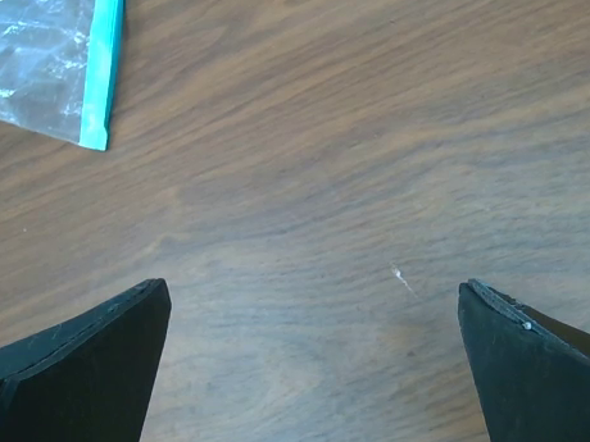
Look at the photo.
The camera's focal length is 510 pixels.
### What's the straight distance from the spot at [244, 240] over to the spot at [243, 35] (inches)?
approx. 4.7 inches

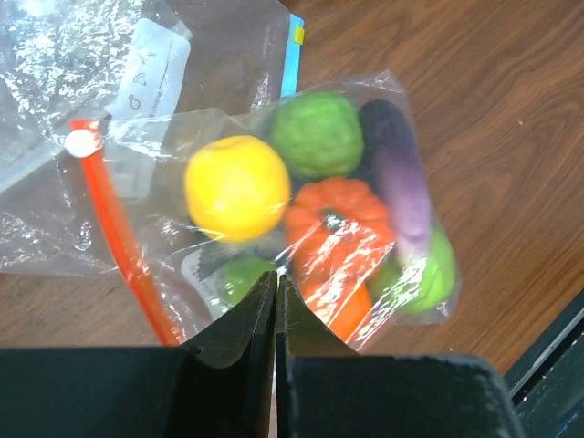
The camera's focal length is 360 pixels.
### What's the straight distance from the spot at [368, 212] over to the spot at [11, 138] (inches)?
approx. 9.2 inches

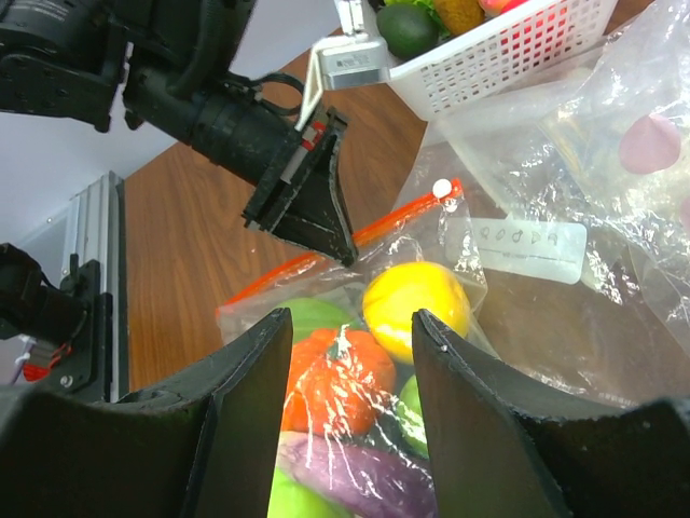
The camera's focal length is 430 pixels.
### What's the straight distance from the spot at [450, 494] over to the spot at [532, 137] (inches)?
approx. 11.3 inches

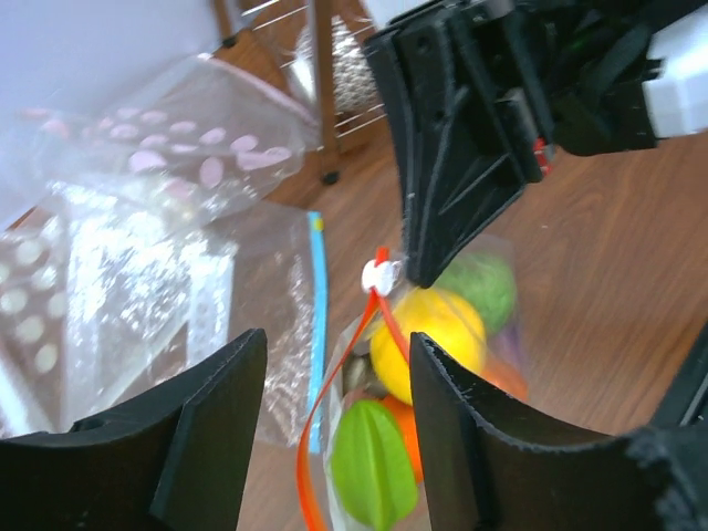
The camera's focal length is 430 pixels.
### What's the straight distance from the spot at [371, 143] over to the spot at [173, 292] (inches)?
approx. 11.8 inches

